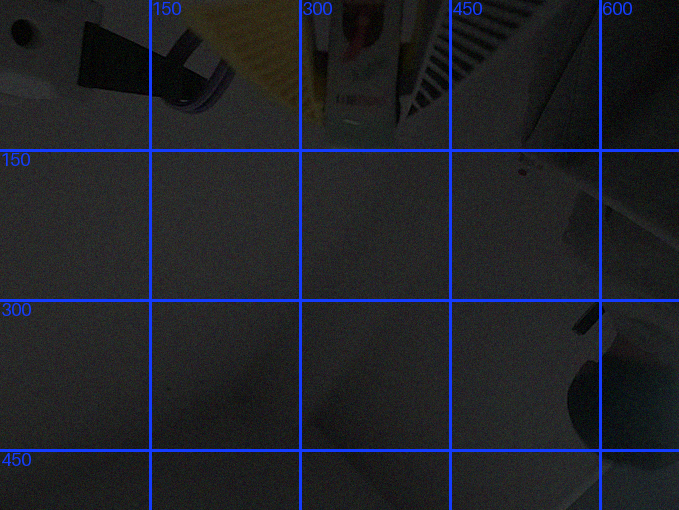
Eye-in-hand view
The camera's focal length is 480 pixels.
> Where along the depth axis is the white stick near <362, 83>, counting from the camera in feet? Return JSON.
{"estimate_ft": 0.5}
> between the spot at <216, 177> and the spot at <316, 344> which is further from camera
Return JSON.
{"estimate": "spot at <316, 344>"}
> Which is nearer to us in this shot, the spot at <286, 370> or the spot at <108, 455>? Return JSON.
{"estimate": "spot at <108, 455>"}
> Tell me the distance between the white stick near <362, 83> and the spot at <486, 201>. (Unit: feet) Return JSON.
{"estimate_ft": 5.9}
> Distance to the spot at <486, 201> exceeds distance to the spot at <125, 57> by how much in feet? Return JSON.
{"estimate_ft": 5.5}
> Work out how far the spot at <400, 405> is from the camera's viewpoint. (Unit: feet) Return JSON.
{"estimate_ft": 7.0}
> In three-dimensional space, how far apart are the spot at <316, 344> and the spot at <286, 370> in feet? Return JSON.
{"estimate_ft": 0.6}
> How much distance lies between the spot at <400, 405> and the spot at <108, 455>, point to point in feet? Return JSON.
{"estimate_ft": 3.8}
